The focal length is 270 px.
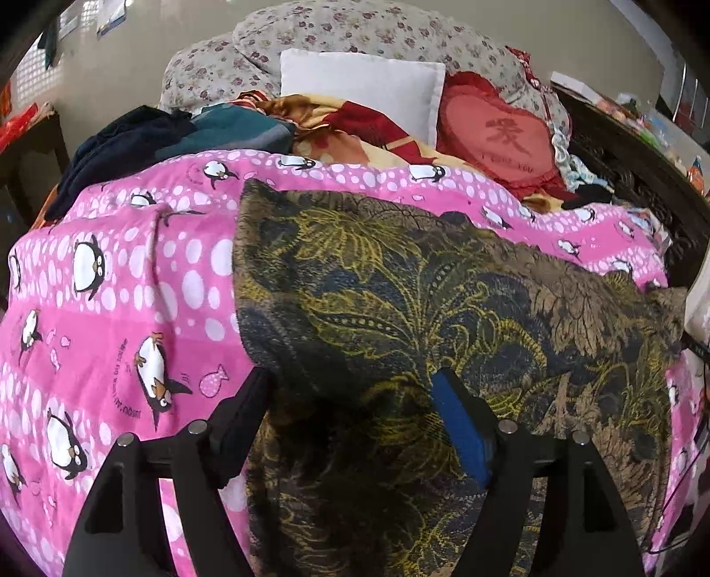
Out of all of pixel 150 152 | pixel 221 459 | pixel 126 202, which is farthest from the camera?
pixel 150 152

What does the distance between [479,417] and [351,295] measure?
8.9 centimetres

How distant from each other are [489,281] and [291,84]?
2.084ft

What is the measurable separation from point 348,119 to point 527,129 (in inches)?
19.39

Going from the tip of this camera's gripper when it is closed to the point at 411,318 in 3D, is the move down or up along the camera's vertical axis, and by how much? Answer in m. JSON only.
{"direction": "up", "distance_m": 0.024}

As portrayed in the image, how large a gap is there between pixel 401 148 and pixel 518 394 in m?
0.462

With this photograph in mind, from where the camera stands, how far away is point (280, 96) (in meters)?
0.514

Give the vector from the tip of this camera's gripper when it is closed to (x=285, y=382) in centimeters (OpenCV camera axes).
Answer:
(-3.1, 0.4, -1.3)

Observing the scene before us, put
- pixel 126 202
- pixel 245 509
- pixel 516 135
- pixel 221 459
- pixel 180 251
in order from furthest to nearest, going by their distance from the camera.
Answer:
1. pixel 516 135
2. pixel 126 202
3. pixel 180 251
4. pixel 245 509
5. pixel 221 459

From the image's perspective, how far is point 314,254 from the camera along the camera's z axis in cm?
15.1

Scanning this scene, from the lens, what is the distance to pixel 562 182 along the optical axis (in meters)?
0.524

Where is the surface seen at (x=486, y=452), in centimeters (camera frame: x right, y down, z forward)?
(3.9, 4.5, 6.3)

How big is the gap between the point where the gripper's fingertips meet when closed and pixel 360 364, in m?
0.005

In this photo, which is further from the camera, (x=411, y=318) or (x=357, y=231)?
(x=357, y=231)

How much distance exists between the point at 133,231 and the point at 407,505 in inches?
9.76

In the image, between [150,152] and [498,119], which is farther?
[498,119]

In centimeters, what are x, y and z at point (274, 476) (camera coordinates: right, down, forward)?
(-3.6, 8.3, 10.3)

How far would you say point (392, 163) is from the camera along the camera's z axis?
0.394 m

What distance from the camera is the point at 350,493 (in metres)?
0.110

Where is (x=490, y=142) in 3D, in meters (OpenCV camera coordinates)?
(0.340, -0.383, 0.527)

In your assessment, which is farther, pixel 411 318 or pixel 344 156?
pixel 344 156

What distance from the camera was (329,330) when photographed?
0.136m

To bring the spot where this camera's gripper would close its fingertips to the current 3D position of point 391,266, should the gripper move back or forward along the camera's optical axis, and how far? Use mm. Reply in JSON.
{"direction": "forward", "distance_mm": 20}

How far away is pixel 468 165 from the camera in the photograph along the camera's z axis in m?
0.388

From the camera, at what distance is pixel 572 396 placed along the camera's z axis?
0.146 metres

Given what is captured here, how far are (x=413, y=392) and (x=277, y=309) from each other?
8.3 cm

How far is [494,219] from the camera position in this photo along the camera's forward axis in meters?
0.322
